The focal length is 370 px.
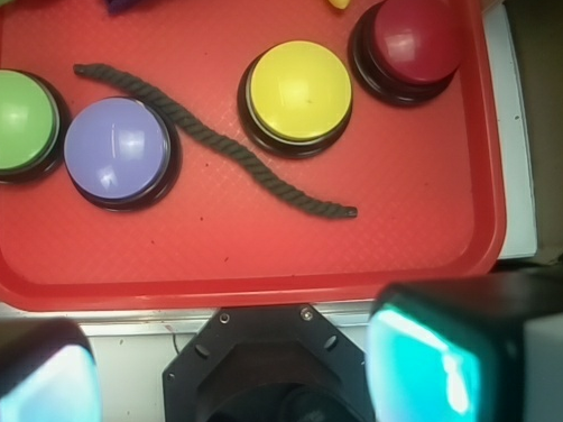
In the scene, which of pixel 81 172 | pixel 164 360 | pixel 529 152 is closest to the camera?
pixel 81 172

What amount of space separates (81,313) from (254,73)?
8.72 inches

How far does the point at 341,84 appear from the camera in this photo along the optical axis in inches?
10.39

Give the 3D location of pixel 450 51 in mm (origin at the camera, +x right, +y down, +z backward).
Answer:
(125, -118, -278)

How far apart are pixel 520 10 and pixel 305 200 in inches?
10.12

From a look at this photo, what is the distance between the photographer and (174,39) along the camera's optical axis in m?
0.29

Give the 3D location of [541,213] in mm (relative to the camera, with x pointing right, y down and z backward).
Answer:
(221, 2, -323)

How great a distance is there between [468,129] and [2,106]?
13.97 inches

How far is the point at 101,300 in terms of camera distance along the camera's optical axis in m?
0.26

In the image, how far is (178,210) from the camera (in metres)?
0.28

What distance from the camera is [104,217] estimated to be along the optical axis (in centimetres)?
27.3

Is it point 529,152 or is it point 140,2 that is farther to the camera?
point 529,152

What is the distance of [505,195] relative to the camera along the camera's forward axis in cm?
30.3

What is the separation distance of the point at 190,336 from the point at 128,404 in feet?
0.24

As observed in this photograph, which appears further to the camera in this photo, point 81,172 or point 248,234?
point 248,234

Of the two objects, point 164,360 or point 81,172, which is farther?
point 164,360

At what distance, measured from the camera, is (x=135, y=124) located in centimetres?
24.8

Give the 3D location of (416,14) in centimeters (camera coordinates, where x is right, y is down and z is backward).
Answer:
(10.1, -14.5, -27.5)

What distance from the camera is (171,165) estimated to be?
269 mm

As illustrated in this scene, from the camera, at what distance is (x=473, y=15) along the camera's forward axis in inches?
12.05

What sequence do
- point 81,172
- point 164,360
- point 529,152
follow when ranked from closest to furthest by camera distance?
point 81,172, point 164,360, point 529,152

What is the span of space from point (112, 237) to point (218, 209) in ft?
0.28

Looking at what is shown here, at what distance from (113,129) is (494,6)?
311 mm
